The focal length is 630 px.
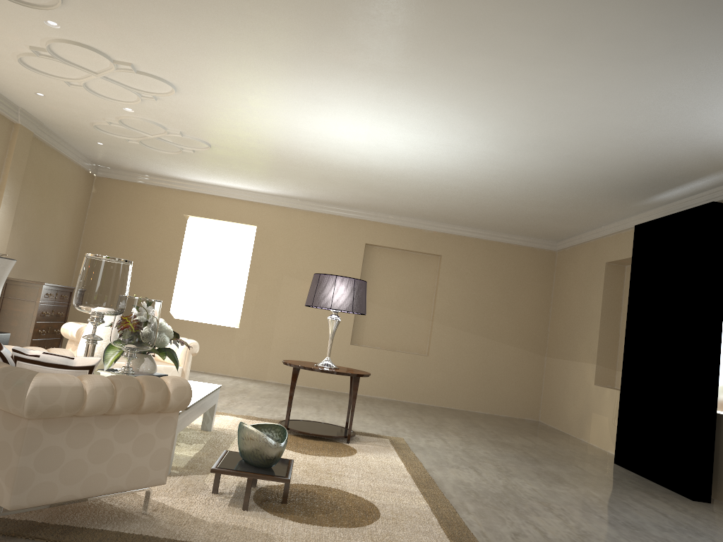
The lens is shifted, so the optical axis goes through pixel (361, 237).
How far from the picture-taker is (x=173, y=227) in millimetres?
8101

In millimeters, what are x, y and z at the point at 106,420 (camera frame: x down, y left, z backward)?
(607, 842, -2068)

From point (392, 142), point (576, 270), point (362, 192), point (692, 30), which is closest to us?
point (692, 30)

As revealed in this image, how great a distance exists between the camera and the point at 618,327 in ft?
22.3

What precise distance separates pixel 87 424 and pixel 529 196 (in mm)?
5023

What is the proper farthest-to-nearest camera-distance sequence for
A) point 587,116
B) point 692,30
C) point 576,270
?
point 576,270 > point 587,116 > point 692,30

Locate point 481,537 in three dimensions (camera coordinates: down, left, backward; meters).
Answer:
(1.33, -0.53, -2.77)

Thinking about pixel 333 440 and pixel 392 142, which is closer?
pixel 333 440

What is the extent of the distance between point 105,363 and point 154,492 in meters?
1.17

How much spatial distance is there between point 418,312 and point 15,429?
6.71 meters

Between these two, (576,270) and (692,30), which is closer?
(692,30)

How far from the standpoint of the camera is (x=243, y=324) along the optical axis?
26.2 feet

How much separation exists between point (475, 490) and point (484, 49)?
2.51m

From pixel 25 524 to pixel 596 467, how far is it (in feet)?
14.5

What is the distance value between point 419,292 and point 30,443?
6742mm

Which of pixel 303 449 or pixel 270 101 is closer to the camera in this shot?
pixel 303 449

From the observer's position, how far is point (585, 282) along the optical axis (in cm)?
734

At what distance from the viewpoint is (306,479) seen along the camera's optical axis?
326 centimetres

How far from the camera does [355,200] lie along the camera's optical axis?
7.69 metres

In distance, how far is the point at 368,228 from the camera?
8.27m

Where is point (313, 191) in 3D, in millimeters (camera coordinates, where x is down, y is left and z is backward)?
(-556, 577, -7567)

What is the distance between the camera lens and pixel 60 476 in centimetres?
193

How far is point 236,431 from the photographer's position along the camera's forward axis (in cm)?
427
